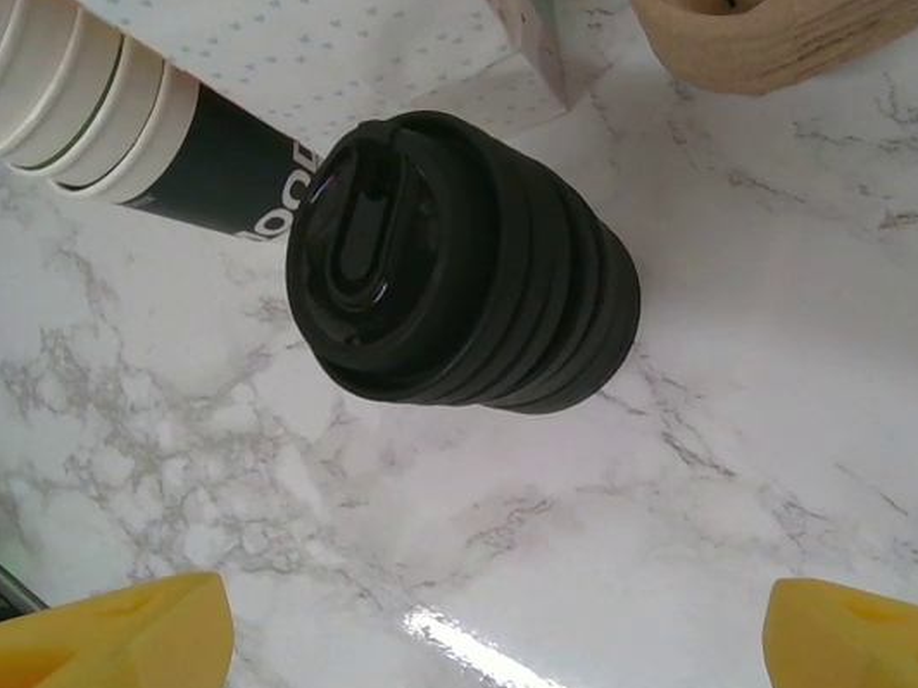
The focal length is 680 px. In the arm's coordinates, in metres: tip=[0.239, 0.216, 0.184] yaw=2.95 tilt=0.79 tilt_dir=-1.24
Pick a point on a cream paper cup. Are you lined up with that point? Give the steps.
Cream paper cup: pixel (23, 66)
Where the gripper would land if lowered straight down: (717, 549)
Gap right in the image ~ -0.190 m
Gap up in the image ~ 0.159 m
Image right, in the arm's axes = (cos(yaw), sin(yaw)) = (cos(2.95), sin(2.95)) = (-0.982, 0.190)
Image up, in the arm's axes = (-sin(yaw), cos(yaw)) = (-0.190, -0.982)
Move = gap right * image right + gap up * image up = -0.190 * (-0.982, 0.190) + 0.159 * (-0.190, -0.982) = (0.156, -0.192) m
Goal = tip + move = (0.239, 0.216) + (0.156, -0.192) = (0.395, 0.024) m
Distance to move = sqrt(0.156**2 + (-0.192)**2) = 0.247 m
Lined up (within 0.02 m)? 0.247 >= 0.02, so no
